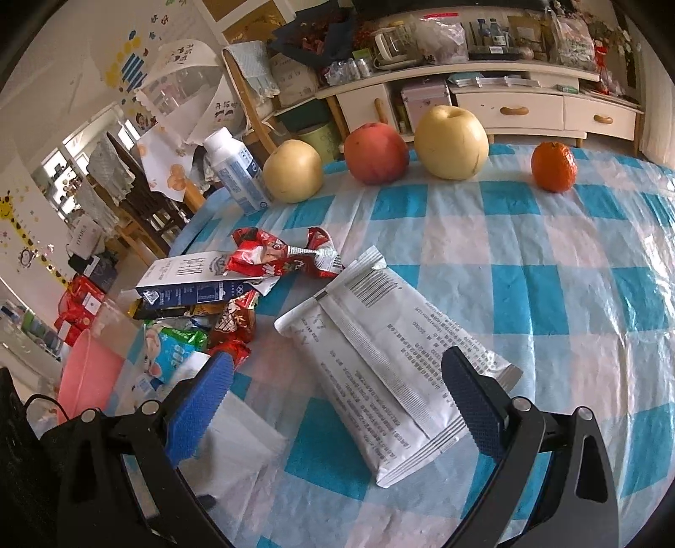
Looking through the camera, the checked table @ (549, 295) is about 5.4in away.
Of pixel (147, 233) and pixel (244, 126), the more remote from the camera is pixel (147, 233).
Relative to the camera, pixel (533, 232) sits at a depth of 6.7in.
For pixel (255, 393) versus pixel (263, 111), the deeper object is pixel (263, 111).
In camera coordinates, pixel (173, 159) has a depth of 40.3in.
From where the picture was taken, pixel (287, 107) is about 48.0in away.
